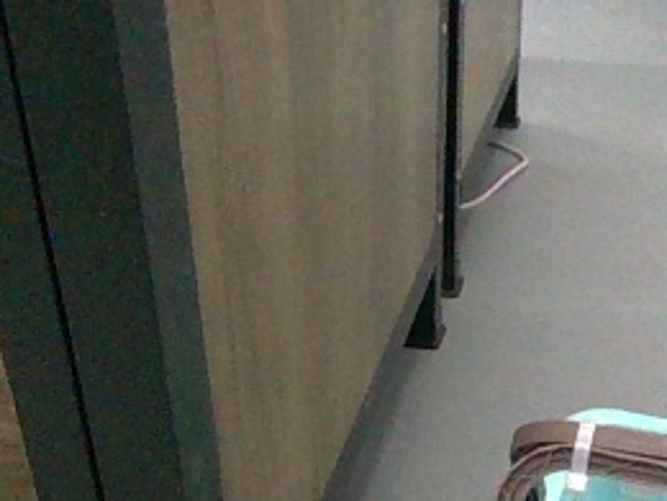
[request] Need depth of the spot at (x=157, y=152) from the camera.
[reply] 16.1 inches
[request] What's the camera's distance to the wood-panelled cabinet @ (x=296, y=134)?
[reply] 24.2 inches
